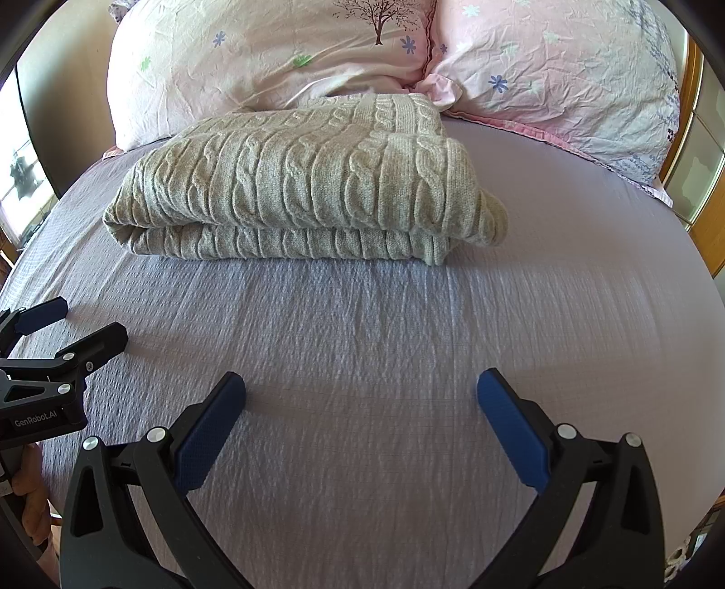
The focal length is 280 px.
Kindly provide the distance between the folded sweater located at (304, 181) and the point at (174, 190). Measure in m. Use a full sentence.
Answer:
Measured point to point, the folded sweater located at (304, 181) and the point at (174, 190) are 0.070 metres apart.
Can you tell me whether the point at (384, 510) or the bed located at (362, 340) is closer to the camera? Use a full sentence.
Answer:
For the point at (384, 510) versus the bed located at (362, 340), closer to the camera is the point at (384, 510).
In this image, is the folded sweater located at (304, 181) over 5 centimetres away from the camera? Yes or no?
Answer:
yes
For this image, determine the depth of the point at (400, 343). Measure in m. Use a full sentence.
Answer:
The z-distance from the camera to the point at (400, 343) is 0.121 metres.
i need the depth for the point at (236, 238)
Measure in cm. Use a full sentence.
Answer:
The distance from the camera to the point at (236, 238) is 13.8 centimetres.
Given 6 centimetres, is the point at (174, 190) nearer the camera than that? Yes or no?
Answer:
no
